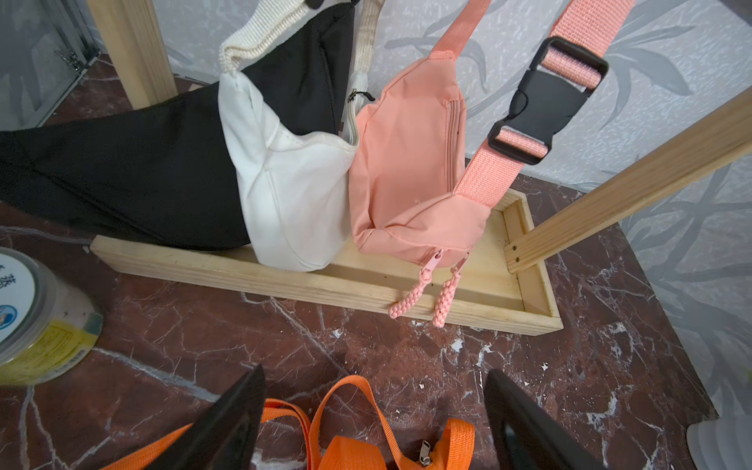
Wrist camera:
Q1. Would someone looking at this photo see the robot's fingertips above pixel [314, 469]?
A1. Yes.

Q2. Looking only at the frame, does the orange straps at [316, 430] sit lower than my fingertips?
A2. Yes.

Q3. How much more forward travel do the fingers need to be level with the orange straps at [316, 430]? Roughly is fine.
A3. Looking down the gripper's axis, the fingertips are behind the orange straps at [316, 430] by 3 inches.

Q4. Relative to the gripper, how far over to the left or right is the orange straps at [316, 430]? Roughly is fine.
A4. The sideways correction needed to align the end effector with the orange straps at [316, 430] is 2 inches left.

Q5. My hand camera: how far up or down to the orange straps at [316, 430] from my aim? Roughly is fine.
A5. In the wrist view, the vertical jog that puts the tool tip in line with the orange straps at [316, 430] is 8 inches down.

